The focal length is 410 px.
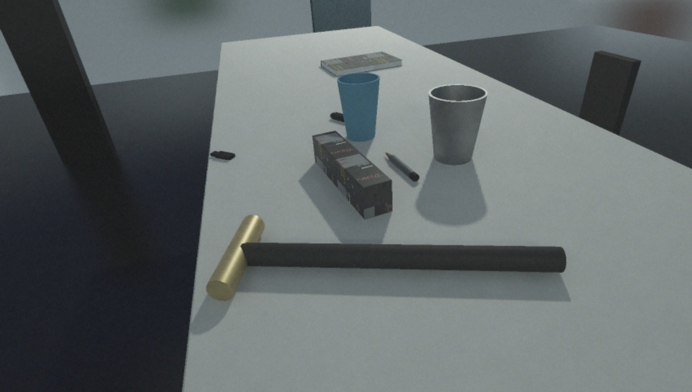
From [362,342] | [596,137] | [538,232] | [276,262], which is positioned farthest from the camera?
[596,137]

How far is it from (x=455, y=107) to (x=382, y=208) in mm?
176

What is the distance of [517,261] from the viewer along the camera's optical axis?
1.273 ft

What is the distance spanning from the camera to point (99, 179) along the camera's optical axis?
2.520m

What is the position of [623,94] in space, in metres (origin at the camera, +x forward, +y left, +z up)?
(2.071, -1.407, 0.516)

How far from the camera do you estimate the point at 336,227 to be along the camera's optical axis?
19.20 inches

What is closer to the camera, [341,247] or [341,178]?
[341,247]

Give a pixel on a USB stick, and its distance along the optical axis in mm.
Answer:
(223,155), 670 mm

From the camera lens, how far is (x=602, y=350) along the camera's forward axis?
12.65 inches

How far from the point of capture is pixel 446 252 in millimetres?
398

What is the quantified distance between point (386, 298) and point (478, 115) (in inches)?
12.25

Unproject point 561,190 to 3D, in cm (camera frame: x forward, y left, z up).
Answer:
(52.6, -27.7, 0.7)

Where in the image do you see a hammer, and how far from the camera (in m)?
[370,257], 0.405 m

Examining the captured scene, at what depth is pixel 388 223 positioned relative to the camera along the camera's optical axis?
488mm

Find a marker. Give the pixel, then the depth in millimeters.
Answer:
[403, 167], 587 millimeters

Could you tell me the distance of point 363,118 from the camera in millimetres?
674

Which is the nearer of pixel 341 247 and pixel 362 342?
pixel 362 342

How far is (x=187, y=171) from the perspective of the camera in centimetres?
254.1

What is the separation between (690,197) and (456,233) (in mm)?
297

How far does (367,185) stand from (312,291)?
0.470 feet

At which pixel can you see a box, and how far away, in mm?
(353, 175), 501 mm
